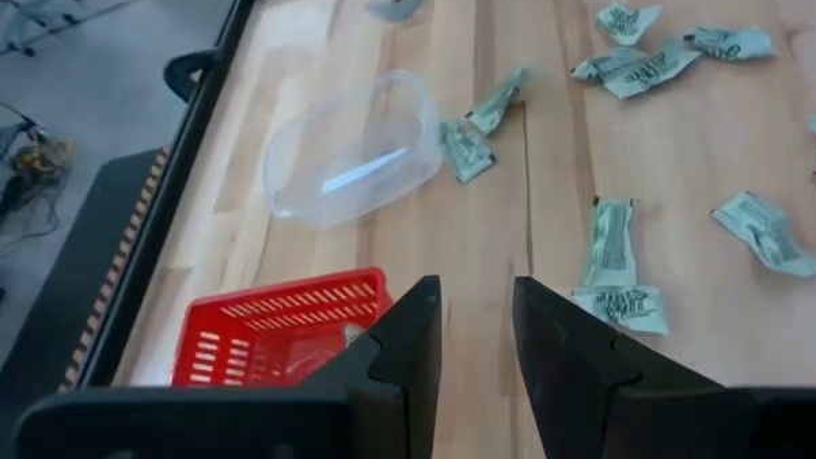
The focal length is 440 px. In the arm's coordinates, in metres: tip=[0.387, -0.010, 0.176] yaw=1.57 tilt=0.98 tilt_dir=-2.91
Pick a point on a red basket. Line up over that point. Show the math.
Red basket: pixel (264, 332)
Where the gripper would land: (559, 415)
Error right in the image: about -0.203 m
Error up in the image: about 0.067 m
Image right, in the arm's axes = (cos(yaw), sin(yaw)) = (cos(1.57), sin(1.57)) = (0.001, 1.000)
Image up, in the arm's axes = (-sin(yaw), cos(yaw)) = (-1.000, 0.001)
Move = error right * image right + error up * image up = -0.203 * (0.001, 1.000) + 0.067 * (-1.000, 0.001) = (-0.067, -0.203) m
Target = tip + move = (0.387, -0.010) + (-0.067, -0.203) = (0.320, -0.213) m
Distance to move = sqrt((-0.067)^2 + (-0.203)^2) = 0.214 m
Lined up to begin with (within 0.02 m)? 0.214 >= 0.02, so no
